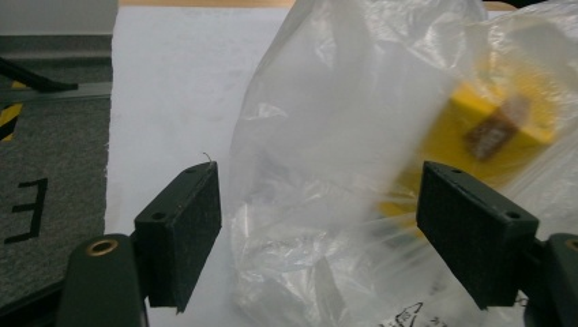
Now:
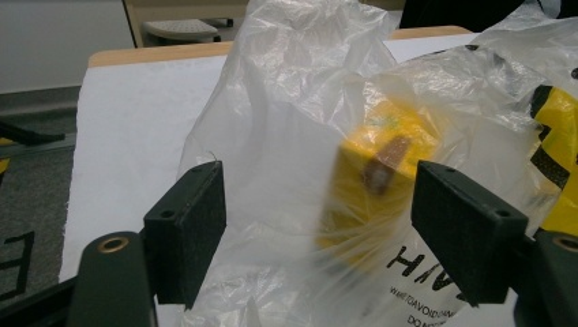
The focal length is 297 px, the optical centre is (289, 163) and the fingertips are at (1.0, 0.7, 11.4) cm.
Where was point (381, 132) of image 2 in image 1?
[508, 86]
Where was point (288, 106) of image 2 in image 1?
[396, 47]
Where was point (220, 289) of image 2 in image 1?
[275, 248]
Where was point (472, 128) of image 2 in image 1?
out of view
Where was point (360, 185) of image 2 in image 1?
[465, 147]
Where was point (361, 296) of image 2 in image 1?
[431, 271]
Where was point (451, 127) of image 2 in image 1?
out of view
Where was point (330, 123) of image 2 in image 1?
[453, 69]
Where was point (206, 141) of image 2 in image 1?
[275, 85]
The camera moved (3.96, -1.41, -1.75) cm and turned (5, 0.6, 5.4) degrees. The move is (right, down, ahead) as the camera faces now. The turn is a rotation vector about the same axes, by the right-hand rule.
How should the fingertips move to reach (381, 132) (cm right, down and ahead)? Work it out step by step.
Match in image 1: (508, 86)
Lens distortion: small
With the camera's turn undone = (508, 86) rotated by (-5, -0.6, -5.4) degrees = (492, 94)
Shift in x = 492 - 381 = 111 px
Pixels from centre = 492 - 289 = 203 px
Depth = (focal length * move right - pixels from centre * move ahead) / shift = (297 * 3.96 - 203 * (-1.75)) / 111 = (1176.12 - (-355.25)) / 111 = 1531.37 / 111 = 13.8 cm
Right of the camera = (x - centre x) * depth / focal length = (381 - 289) * 13.8 / 297 = 4.3 cm
Down from the camera = (y - centre y) * depth / focal length = (132 - 163) * 13.8 / 297 = -1.4 cm
Offset = (right, down, depth) - fingertips = (4.3, -1.4, 13.8) - (1.0, 0.7, 11.4) = (3.3, -2.1, 2.4) cm
Would closing now pinch that exact spot? no
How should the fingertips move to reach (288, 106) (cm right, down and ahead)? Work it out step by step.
Match in image 1: (396, 47)
Lens distortion: small
With the camera's turn undone = (396, 47) rotated by (-5, -0.6, -5.4) degrees = (379, 67)
Shift in x = 379 - 288 = 91 px
Pixels from centre = 379 - 289 = 90 px
Depth = (focal length * move right - pixels from centre * move ahead) / shift = (297 * 3.96 - 90 * (-1.75)) / 91 = (1176.12 - (-157.5)) / 91 = 1333.62 / 91 = 14.7 cm
Right of the camera = (x - centre x) * depth / focal length = (288 - 289) * 14.7 / 297 = 0.0 cm
Down from the camera = (y - centre y) * depth / focal length = (106 - 163) * 14.7 / 297 = -2.8 cm
Offset = (right, down, depth) - fingertips = (0.0, -2.8, 14.7) - (1.0, 0.7, 11.4) = (-1.0, -3.5, 3.3) cm
Would closing now pinch that exact spot? no
